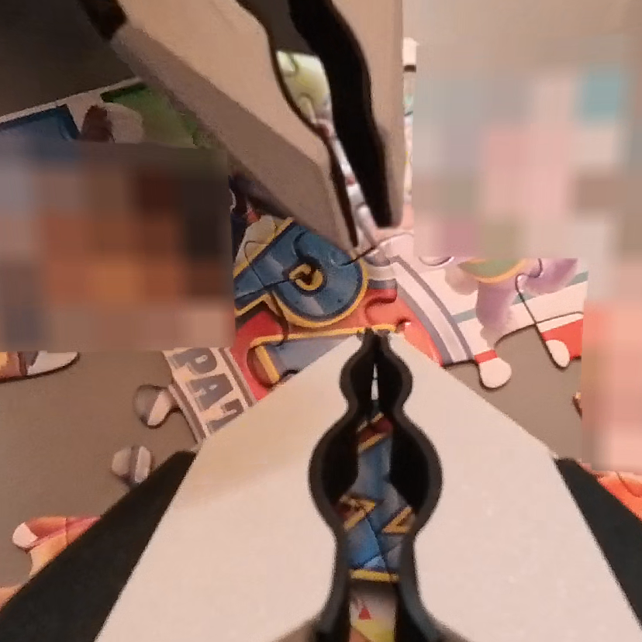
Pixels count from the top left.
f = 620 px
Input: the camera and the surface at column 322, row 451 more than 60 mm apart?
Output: yes
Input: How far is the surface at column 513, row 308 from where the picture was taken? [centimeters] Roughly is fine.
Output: roughly 17 cm
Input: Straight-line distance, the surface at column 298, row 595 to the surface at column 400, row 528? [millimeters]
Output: roughly 86 mm
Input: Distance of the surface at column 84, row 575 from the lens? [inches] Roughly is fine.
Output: roughly 3 in
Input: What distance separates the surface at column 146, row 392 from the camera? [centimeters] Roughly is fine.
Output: roughly 17 cm
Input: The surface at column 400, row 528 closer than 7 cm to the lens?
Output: no
